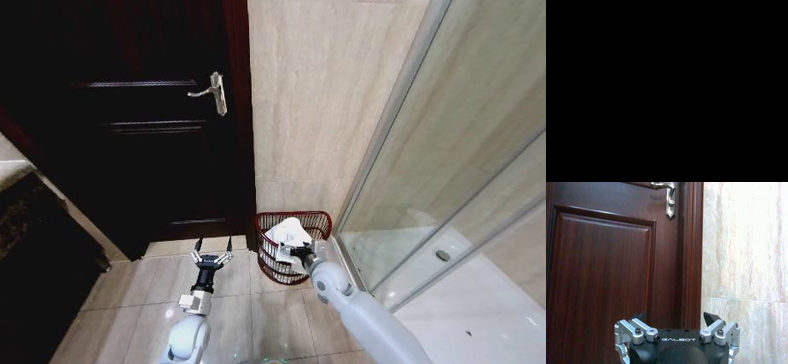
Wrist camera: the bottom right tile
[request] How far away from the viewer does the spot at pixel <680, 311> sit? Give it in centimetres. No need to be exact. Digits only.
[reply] 51
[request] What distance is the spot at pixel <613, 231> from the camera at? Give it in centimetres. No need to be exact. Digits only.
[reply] 56
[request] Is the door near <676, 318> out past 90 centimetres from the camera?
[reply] No.
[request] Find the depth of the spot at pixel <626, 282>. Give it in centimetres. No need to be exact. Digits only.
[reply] 56
